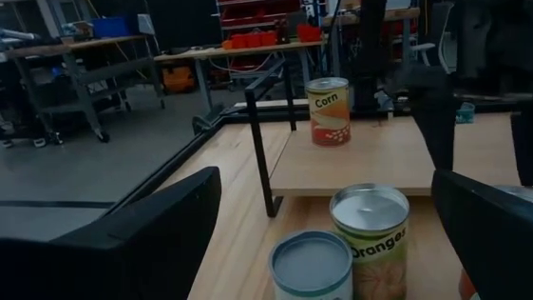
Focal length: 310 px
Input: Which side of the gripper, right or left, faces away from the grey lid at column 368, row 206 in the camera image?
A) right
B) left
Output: B
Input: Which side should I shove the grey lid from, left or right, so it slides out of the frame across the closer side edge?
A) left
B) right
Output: A
